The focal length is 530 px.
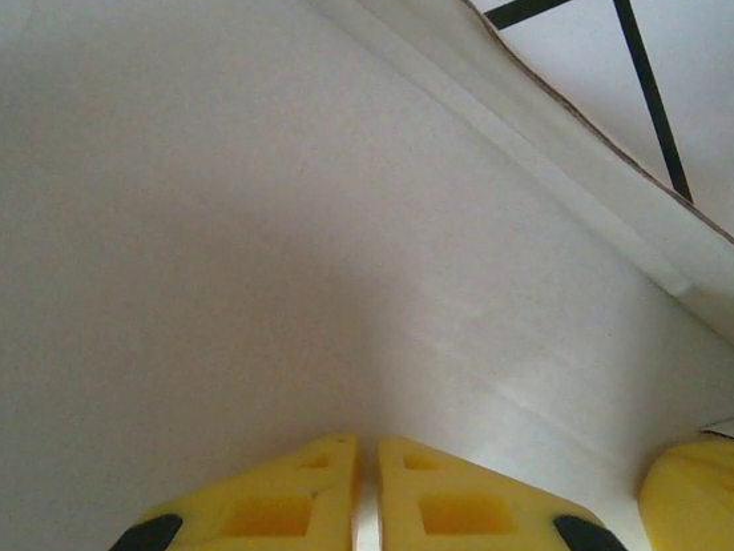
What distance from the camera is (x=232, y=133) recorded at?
0.279ft

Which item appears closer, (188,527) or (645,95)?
(188,527)

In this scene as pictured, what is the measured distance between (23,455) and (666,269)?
12.6 centimetres

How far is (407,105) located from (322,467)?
6.2 centimetres

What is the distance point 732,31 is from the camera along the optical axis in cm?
11.3

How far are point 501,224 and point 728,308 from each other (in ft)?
0.201

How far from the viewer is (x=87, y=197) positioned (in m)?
0.080

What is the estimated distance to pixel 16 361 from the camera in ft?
0.259

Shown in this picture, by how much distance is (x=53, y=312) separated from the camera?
8.0cm

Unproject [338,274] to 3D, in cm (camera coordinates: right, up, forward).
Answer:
(-0.5, 0.0, 9.3)

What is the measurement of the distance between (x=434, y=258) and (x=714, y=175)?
0.226 feet

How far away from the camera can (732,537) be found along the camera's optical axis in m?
0.089

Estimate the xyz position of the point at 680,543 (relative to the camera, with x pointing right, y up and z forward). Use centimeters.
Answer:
(6.0, -5.1, 10.2)

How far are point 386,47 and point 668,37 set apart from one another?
62 millimetres

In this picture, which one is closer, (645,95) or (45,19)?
(45,19)

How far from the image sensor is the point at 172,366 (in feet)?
0.282

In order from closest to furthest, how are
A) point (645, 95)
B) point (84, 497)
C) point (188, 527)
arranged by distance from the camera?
point (188, 527) → point (84, 497) → point (645, 95)

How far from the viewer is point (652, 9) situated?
106mm

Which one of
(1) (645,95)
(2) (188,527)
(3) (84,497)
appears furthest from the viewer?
(1) (645,95)

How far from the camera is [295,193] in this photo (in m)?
0.089

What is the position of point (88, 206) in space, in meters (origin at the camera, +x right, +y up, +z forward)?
(-0.043, 0.011, 0.080)

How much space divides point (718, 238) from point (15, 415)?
0.453 feet
